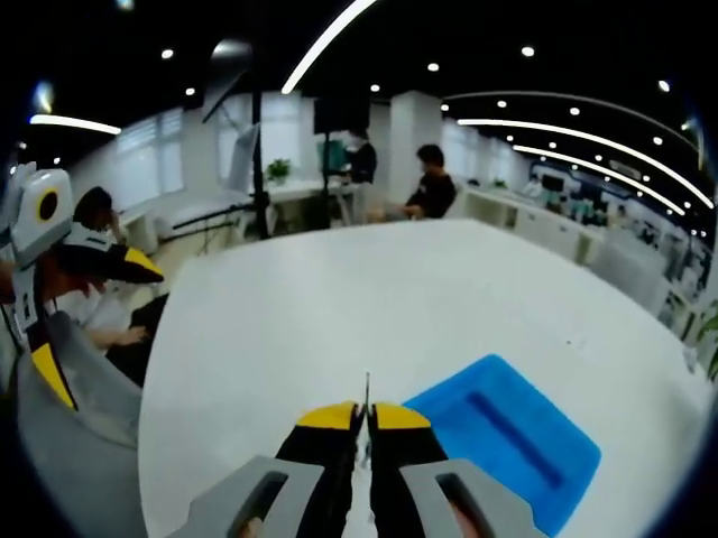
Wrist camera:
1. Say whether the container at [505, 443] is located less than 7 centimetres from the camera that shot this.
No.
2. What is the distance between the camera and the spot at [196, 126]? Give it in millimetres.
Around 2599 millimetres.
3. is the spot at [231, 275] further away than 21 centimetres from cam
Yes.
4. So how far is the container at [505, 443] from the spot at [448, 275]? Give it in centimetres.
Around 37.0 centimetres.
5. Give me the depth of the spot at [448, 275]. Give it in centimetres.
Around 48.5 centimetres.
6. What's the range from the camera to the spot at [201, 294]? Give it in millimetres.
Around 390 millimetres.
